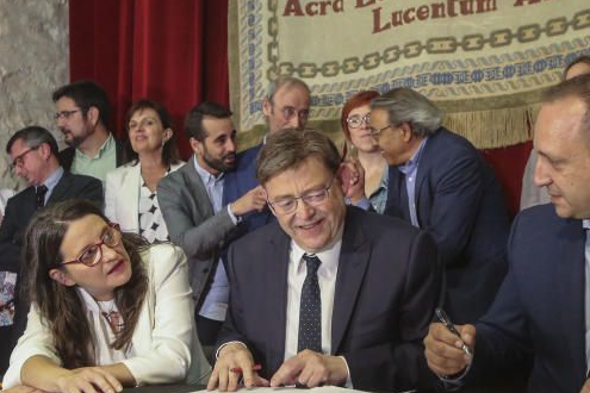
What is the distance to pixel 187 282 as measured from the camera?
2574mm

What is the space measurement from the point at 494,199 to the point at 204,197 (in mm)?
1162

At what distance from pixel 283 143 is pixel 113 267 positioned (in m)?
0.51

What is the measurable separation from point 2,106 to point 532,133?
2.85m

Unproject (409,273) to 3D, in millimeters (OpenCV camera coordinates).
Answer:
(269, 181, 2372)

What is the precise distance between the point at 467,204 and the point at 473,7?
1.17 m

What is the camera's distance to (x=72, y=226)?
2.40 metres

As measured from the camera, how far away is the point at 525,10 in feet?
13.4

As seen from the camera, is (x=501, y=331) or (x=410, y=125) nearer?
(x=501, y=331)

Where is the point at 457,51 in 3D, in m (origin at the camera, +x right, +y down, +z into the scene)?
(0.67, -0.60, 4.23)

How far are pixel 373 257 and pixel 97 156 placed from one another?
270 cm

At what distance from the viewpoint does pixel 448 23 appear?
14.0 feet

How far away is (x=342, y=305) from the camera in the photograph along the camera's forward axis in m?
2.38

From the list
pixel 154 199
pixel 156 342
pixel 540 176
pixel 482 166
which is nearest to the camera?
pixel 540 176

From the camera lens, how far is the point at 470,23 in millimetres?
4223

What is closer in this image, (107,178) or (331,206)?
(331,206)

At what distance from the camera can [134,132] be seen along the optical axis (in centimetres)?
439

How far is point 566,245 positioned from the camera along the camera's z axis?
2046 mm

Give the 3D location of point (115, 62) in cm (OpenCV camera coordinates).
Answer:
(-100, -74, 564)

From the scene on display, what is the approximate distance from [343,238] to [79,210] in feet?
2.12

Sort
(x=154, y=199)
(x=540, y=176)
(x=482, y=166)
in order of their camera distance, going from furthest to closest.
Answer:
(x=154, y=199) → (x=482, y=166) → (x=540, y=176)

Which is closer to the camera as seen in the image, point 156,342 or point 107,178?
point 156,342

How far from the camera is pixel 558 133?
195 centimetres
